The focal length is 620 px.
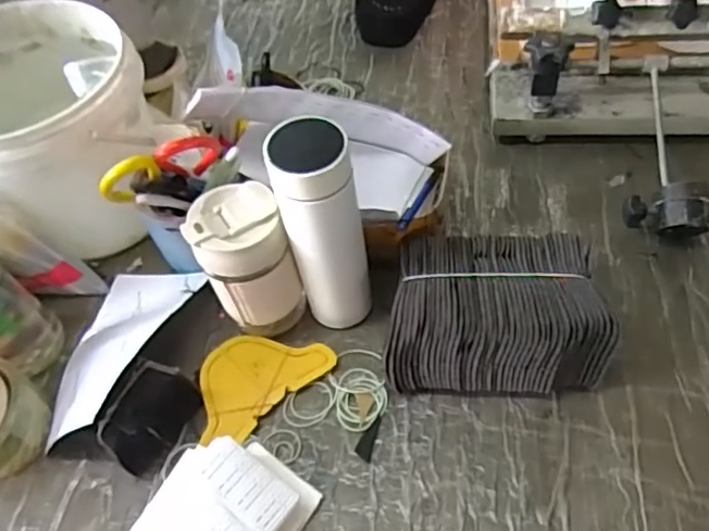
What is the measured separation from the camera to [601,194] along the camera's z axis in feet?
2.264

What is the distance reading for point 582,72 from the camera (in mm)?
737

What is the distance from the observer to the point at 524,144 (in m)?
0.745

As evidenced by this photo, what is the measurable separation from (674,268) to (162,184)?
20.24 inches

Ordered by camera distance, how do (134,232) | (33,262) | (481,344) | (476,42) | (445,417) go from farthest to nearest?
(476,42) > (134,232) > (33,262) > (445,417) > (481,344)

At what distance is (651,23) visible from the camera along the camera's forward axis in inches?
25.12

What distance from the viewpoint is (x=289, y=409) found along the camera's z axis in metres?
0.590

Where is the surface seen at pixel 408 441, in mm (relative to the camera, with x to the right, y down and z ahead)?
(50, 159, 563)

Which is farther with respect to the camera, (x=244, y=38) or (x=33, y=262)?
(x=244, y=38)

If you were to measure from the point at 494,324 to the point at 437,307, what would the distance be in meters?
0.050

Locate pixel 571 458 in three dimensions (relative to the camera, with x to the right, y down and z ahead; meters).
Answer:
(0.190, 0.170, 0.532)

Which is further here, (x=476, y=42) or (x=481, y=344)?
(x=476, y=42)

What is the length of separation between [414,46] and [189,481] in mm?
632

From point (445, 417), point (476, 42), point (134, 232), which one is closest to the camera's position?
point (445, 417)

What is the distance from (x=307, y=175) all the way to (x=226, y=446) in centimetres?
24.1

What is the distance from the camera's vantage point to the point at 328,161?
1.523ft

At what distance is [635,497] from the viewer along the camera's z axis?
19.93 inches

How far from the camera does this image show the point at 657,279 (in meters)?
0.621

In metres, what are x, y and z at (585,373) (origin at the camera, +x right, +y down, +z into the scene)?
(0.201, 0.094, 0.526)

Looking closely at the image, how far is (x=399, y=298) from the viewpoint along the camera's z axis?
54.4 cm

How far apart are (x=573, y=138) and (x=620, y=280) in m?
0.209

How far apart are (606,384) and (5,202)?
22.83 inches

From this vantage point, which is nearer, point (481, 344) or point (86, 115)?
point (481, 344)
